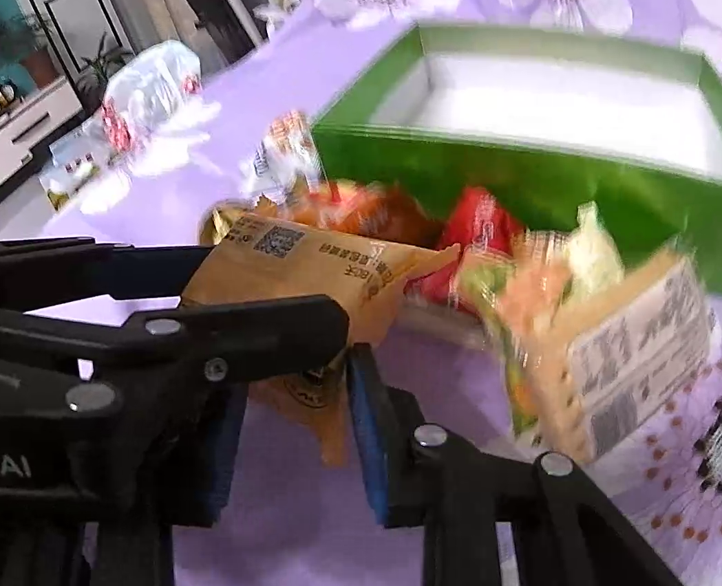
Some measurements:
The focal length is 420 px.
Measured from the camera, pixel (153, 14) sits behind the plastic bag located at (154, 88) by 89.7 cm.
Measured from the camera, pixel (476, 44) sits behind pixel (260, 223) by 18.4 cm.
Measured from the camera, pixel (437, 346) sits behind the cracker pack located at (635, 356) by 5.8 cm.
Measured from the camera, pixel (47, 80) sits behind pixel (81, 442) by 148.5 cm.
The camera depth at pixel (661, 294) is 14.7 cm.
The actual distance between the plastic bag located at (154, 88) and the cracker pack located at (635, 356) is close to 89.8 cm.
